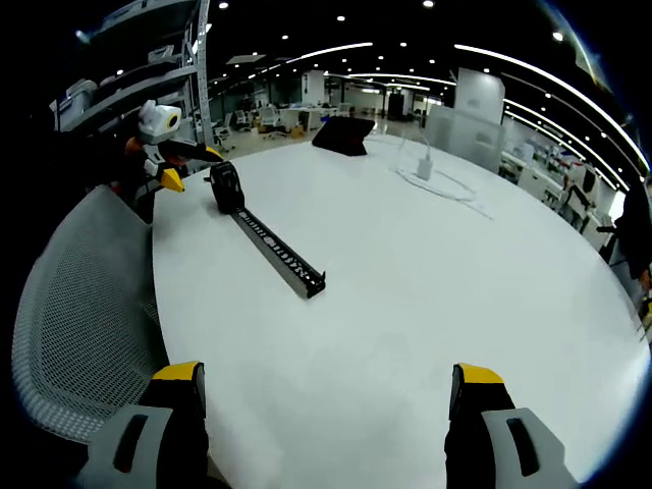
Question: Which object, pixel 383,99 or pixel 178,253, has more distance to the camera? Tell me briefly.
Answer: Probably pixel 383,99.

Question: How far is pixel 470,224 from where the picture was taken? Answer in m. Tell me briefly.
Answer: Somewhere near 0.351m.

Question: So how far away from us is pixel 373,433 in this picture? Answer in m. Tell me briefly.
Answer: It's about 0.127m away.

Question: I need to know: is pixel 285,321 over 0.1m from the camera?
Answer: yes

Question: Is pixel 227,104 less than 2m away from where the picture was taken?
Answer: no

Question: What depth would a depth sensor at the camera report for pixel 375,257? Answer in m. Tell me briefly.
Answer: Approximately 0.275m.

